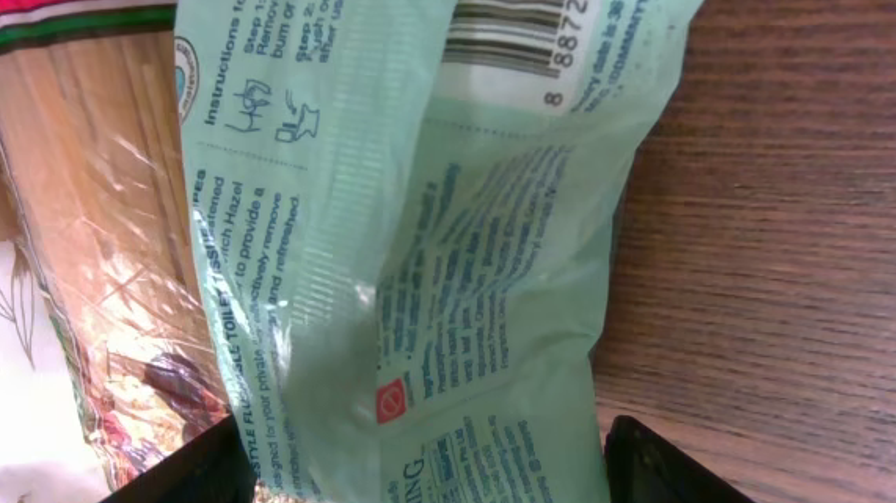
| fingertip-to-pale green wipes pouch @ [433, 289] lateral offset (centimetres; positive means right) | +0.1 |
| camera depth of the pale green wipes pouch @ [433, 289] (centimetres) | 7.1 |
